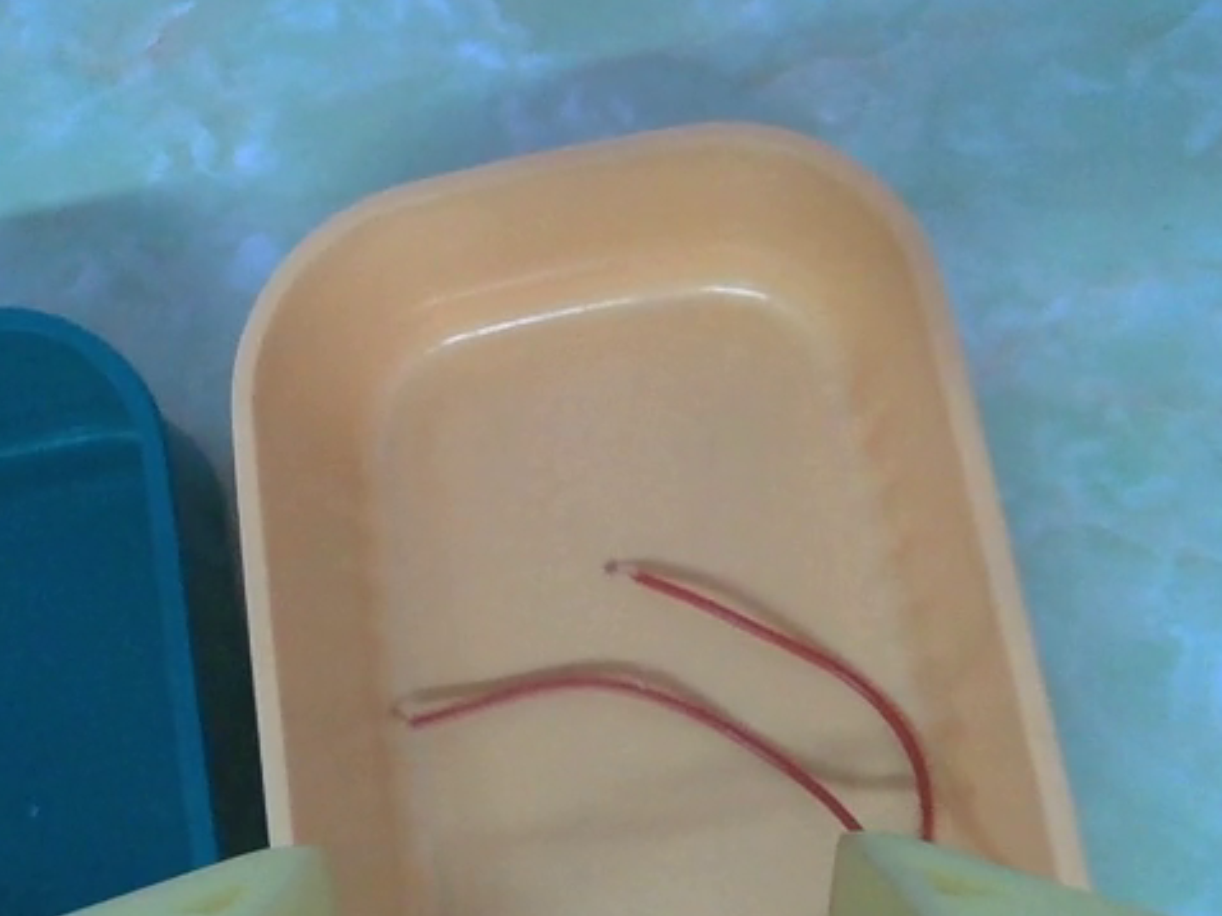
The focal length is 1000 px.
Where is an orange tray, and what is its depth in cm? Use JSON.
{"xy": [667, 345], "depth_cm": 28.4}
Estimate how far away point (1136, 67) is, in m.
0.287
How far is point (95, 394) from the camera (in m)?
0.273
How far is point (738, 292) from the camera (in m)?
0.281
